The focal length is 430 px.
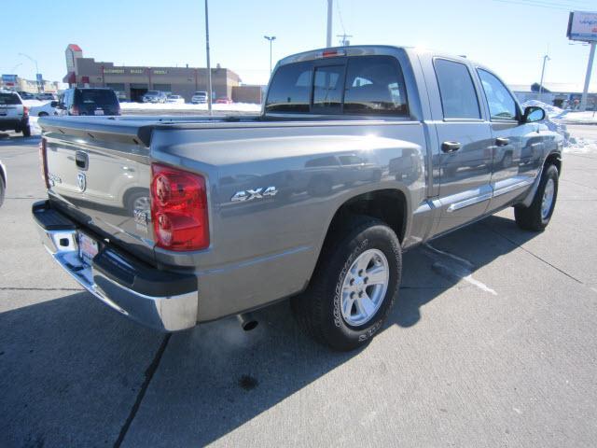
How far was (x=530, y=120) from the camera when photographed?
457 cm

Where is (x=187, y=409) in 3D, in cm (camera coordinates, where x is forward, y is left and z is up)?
(233, 61, -102)

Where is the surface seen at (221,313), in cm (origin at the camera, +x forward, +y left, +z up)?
(212, 38, -45)

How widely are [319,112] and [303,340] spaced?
2.05m

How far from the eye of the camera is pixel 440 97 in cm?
337

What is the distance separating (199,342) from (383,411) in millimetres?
1337

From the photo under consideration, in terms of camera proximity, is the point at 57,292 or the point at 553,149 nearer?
the point at 57,292

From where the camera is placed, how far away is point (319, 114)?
390 centimetres

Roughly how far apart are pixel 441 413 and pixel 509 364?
0.75m

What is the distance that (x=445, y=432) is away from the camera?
220cm

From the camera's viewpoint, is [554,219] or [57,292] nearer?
[57,292]

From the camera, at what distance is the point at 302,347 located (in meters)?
2.94

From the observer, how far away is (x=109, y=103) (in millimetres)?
15250

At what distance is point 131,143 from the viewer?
2.00 metres

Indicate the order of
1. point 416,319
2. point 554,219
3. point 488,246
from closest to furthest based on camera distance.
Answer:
1. point 416,319
2. point 488,246
3. point 554,219

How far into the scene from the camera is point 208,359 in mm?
2766

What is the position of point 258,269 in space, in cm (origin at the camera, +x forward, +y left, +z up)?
(215, 20, -23)

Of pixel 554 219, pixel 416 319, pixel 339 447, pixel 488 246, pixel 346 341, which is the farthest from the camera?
pixel 554 219

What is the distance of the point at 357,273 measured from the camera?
2814 mm

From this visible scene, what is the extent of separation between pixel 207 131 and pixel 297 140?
1.66ft

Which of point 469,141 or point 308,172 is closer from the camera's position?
point 308,172

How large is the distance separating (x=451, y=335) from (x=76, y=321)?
2.78 meters

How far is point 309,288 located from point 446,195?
5.01 ft
